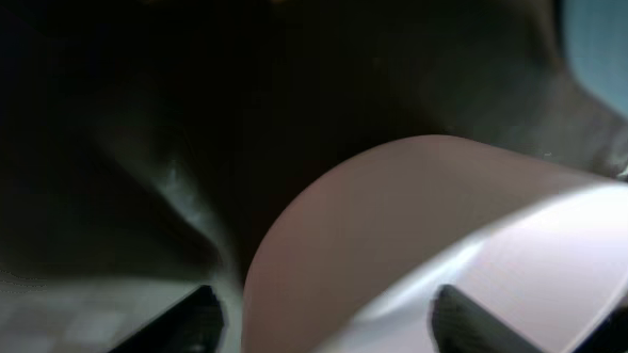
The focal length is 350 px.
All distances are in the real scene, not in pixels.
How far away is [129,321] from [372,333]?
93mm

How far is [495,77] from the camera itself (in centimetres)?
10.5

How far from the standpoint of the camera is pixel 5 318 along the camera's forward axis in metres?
0.086

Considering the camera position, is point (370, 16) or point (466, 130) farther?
point (466, 130)

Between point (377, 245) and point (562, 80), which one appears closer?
point (377, 245)

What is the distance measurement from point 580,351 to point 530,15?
342 mm

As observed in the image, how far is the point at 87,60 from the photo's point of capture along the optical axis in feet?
0.213

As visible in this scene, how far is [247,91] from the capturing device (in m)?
0.079

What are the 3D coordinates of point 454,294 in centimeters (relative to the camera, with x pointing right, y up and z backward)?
(3.4, -2.9, -8.3)

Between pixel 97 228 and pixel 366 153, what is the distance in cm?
6.9

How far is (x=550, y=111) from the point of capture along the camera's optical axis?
123 millimetres

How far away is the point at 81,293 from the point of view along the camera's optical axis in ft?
0.298

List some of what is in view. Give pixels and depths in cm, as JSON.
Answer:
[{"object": "white bowl", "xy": [428, 245], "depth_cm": 5.8}]

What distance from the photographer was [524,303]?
0.119m

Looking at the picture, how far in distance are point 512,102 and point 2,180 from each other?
5.43 inches

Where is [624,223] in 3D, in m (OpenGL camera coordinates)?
(0.078, -0.012, -0.084)

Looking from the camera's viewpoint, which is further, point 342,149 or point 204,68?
point 342,149

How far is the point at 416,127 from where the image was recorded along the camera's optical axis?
103mm
